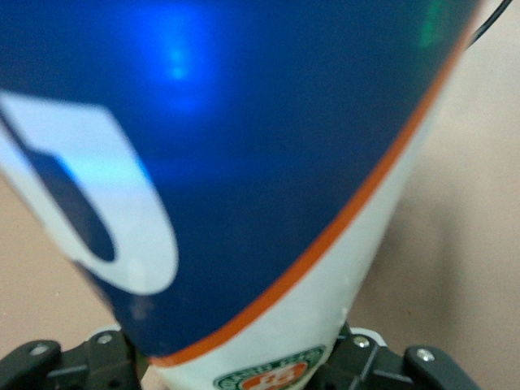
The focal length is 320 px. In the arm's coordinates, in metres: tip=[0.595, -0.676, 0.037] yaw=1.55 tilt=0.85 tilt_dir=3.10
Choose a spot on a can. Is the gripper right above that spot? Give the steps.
Can: pixel (244, 162)
Where the gripper would land: (244, 341)
Error right in the image ≈ 0.005 m
Error up in the image ≈ -0.017 m (measured in the arm's xy plane; from this camera angle, the point appears above the landing spot)
Image right, in the arm's axes = (cos(yaw), sin(yaw)) = (cos(1.55), sin(1.55)) = (0.021, 1.000)
Image up, in the arm's axes = (-sin(yaw), cos(yaw)) = (-1.000, 0.021)
Move = error right · image right + error up · image up = 0.005 · (0.021, 1.000) + (-0.017) · (-1.000, 0.021) = (0.017, 0.005) m
Goal = tip + move = (0.595, -0.676) + (0.017, 0.005) = (0.612, -0.671) m
Length of the move = √(0.017² + 0.005²) = 0.018 m
Lined up (within 0.02 m)? 0.018 < 0.02, so yes
